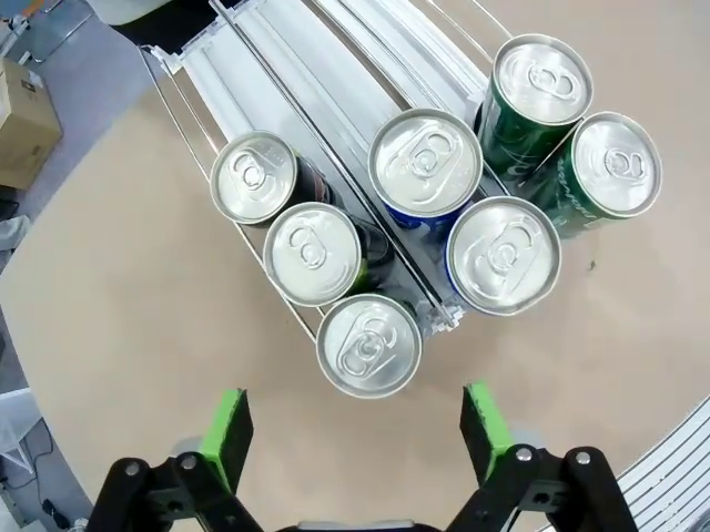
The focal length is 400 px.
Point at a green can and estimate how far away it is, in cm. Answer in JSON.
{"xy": [538, 94], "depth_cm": 16.2}
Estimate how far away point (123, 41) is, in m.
1.445
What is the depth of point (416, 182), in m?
0.172
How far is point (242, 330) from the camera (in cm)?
33.9
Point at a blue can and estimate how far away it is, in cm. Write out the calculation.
Position in the image: (425, 161)
Endpoints: (376, 136), (470, 200)
Size in pixels = sqrt((470 - 376)**2 + (200 - 136)**2) = 114 px
Real size ~ 5.2 cm
Depth = focal length * real size / size in pixels = 400 * 5.2 / 114 = 18.2 cm
